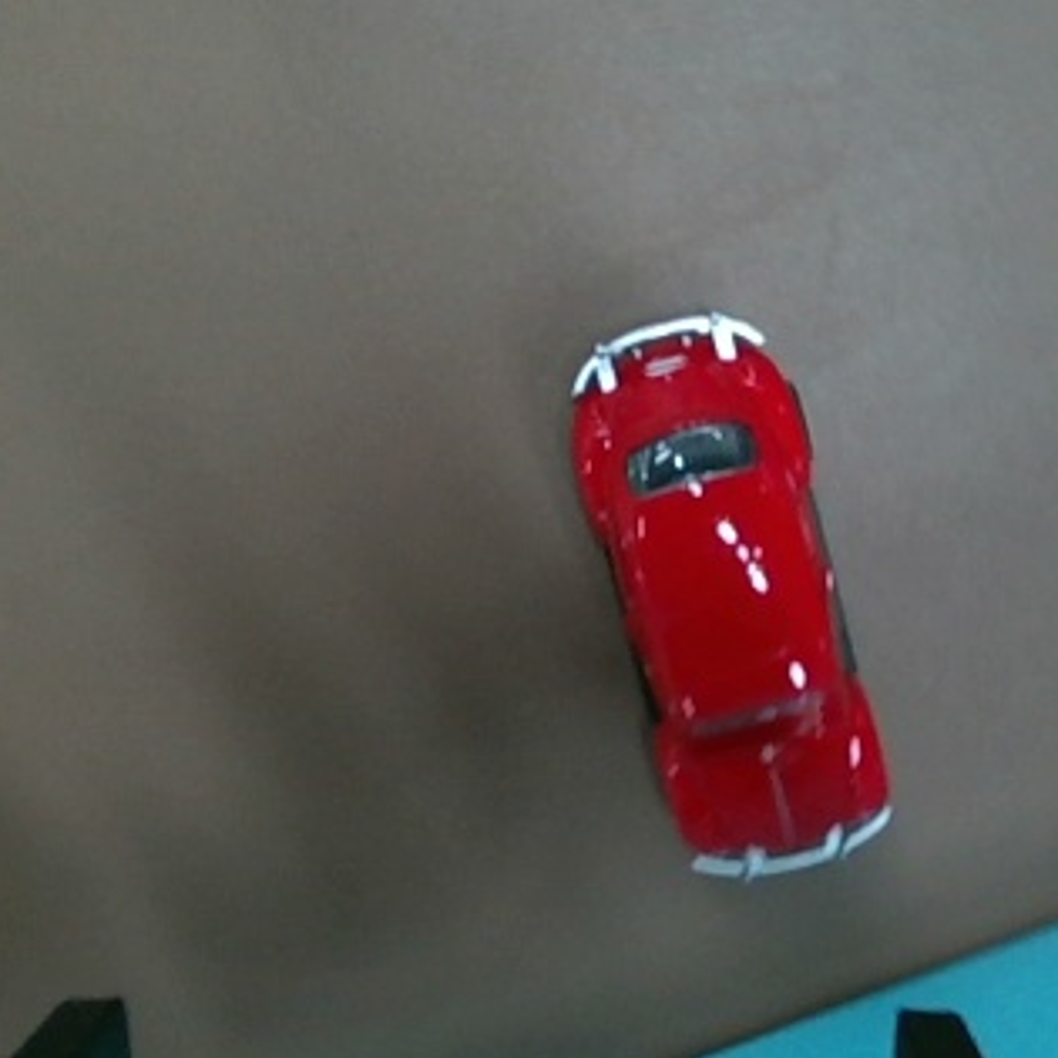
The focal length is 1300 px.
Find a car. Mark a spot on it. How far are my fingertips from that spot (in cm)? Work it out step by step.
Where the fingertips would meet: pixel (524, 1042), depth ≈ 16.4 cm
Car: pixel (686, 421), depth ≈ 24.7 cm
Forward = object depth − fingertip depth = 24.7 − 16.4 = 8.3 cm
Right of the fingertips ≈ 2.5 cm
Down from the fingertips ≈ -8.8 cm
Distance = √(forward² + right² + down²) = √(8.3² + 2.5² + (-8.8)²) = 12.4 cm
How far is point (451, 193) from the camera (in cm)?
26.2
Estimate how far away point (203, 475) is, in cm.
27.5
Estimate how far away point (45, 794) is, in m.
0.291
